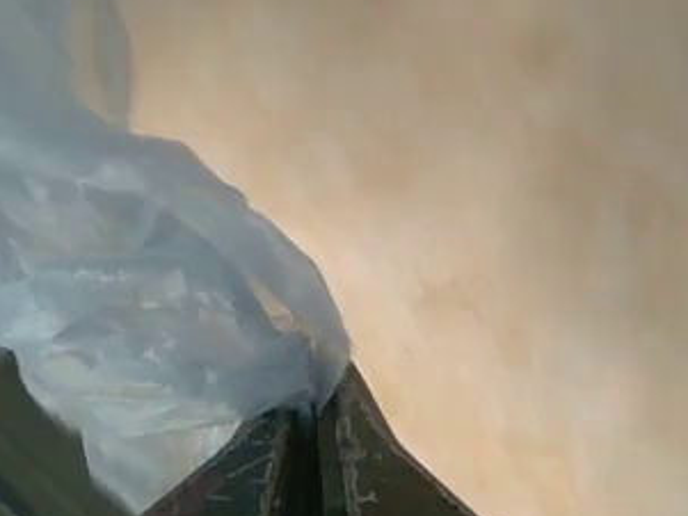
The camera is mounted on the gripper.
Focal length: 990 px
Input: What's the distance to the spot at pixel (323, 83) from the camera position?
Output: 30.8 centimetres
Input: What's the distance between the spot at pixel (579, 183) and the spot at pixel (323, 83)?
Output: 8.7 centimetres
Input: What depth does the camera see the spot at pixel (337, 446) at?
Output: 10.7 centimetres
